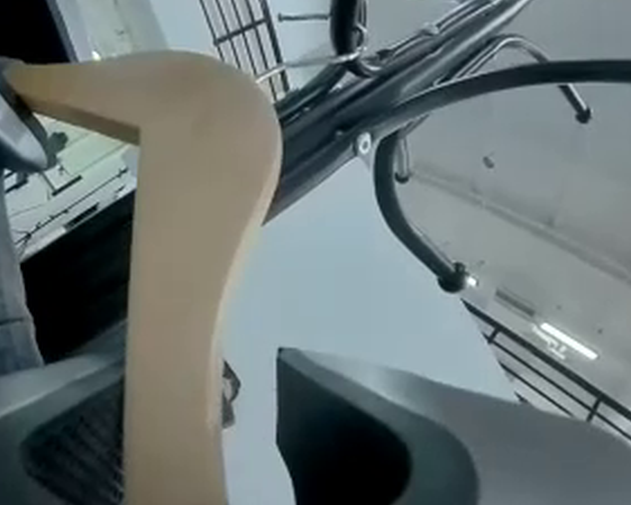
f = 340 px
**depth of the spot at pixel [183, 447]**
about 94 mm

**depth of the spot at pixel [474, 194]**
about 5516 mm

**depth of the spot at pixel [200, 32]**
about 2976 mm

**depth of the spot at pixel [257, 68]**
about 3597 mm

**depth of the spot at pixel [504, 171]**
about 4878 mm

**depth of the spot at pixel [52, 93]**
about 90 mm

